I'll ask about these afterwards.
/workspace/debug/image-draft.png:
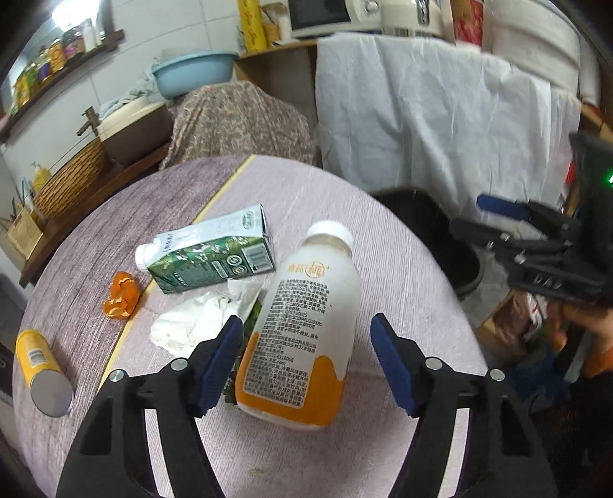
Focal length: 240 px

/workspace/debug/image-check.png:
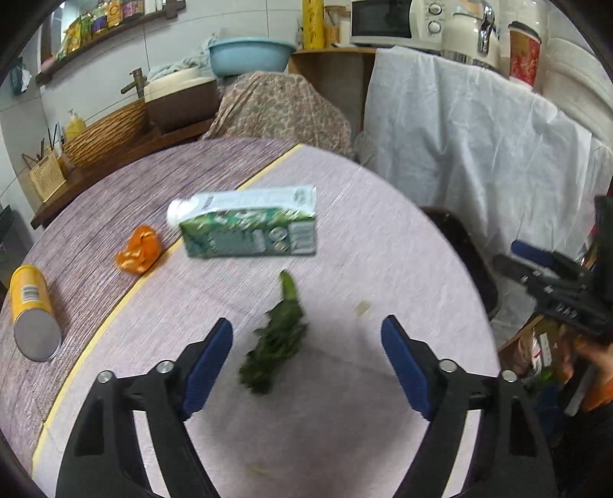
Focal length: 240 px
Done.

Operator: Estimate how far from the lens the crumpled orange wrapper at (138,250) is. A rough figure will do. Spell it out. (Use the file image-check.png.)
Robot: One hundred eighty-five millimetres.
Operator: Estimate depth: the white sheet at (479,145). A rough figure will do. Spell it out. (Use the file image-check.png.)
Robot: Three hundred seventy-eight millimetres.
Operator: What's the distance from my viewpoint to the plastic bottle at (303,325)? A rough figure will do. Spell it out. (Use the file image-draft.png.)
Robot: One hundred twelve millimetres.
